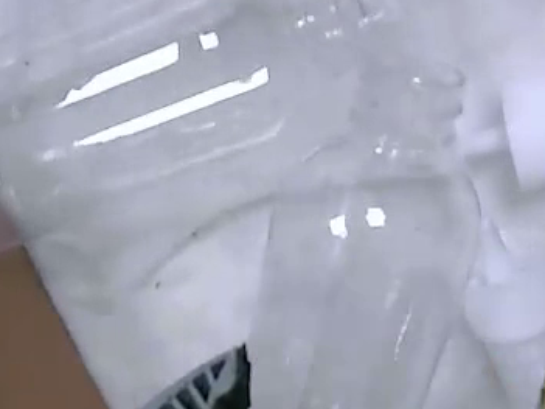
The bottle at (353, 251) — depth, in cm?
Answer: 18.0
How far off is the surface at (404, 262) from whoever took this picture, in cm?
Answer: 17.7
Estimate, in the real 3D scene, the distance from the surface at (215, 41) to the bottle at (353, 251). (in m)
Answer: 0.062
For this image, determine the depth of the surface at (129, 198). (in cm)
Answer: 19.1
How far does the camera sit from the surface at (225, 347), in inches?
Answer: 7.8
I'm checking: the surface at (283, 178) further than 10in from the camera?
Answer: no
